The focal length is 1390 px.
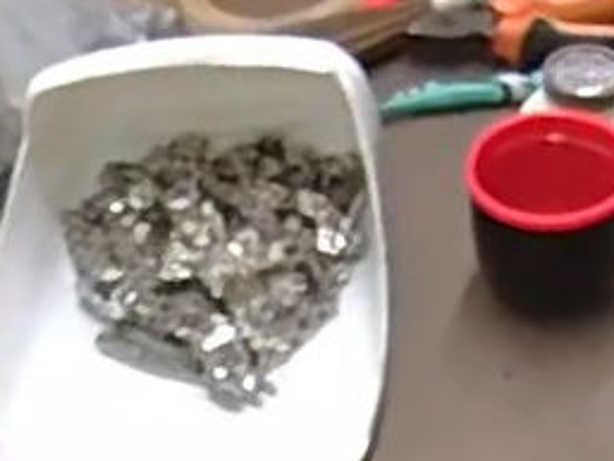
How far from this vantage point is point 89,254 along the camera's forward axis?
58.1 cm

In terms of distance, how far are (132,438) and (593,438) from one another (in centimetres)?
16.9

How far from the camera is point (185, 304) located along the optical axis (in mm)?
547

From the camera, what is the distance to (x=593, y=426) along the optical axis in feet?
1.682

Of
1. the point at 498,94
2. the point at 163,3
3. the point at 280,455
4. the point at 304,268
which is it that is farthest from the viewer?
the point at 163,3

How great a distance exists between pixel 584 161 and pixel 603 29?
137 millimetres

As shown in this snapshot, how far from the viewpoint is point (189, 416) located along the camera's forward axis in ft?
1.715

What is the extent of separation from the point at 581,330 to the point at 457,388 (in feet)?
0.201

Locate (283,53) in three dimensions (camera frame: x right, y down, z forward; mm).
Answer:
(-9, -70, 549)

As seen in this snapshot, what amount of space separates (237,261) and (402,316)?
0.070 meters

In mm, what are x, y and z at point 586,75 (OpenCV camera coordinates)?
(117, -65, 576)

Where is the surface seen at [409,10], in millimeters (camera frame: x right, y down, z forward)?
(51, -109, 681)

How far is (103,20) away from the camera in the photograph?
2.200ft

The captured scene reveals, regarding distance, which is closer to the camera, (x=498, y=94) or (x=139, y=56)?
(x=139, y=56)

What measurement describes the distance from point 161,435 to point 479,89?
0.232 metres

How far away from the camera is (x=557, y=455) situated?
0.504 m

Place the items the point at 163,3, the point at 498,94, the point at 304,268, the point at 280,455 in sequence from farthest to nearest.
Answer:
the point at 163,3 > the point at 498,94 > the point at 304,268 > the point at 280,455

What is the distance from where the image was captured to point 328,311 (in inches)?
21.53

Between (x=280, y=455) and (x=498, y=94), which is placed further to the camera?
(x=498, y=94)

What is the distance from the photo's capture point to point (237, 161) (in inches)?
23.45

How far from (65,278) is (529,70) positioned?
230 mm

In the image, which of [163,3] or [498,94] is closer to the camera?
[498,94]

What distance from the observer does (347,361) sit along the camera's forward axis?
1.724ft
